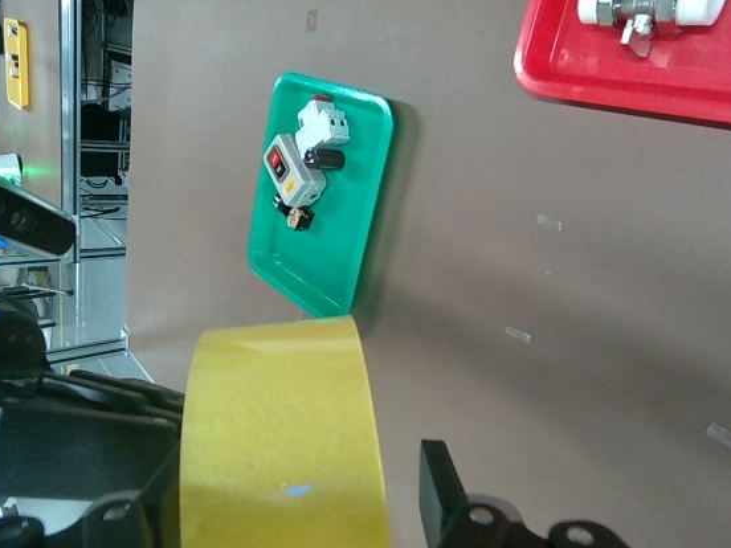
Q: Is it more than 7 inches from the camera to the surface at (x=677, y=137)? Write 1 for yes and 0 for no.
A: 1
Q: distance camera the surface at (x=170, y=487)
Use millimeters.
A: 125 millimeters.
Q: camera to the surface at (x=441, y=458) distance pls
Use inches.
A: It's roughly 5.5 inches from the lens.
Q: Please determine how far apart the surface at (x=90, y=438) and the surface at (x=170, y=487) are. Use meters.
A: Just about 0.056 meters.
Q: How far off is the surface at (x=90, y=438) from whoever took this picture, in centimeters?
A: Its depth is about 16.3 centimeters.
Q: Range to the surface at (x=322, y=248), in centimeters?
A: 78.8 centimeters, roughly.
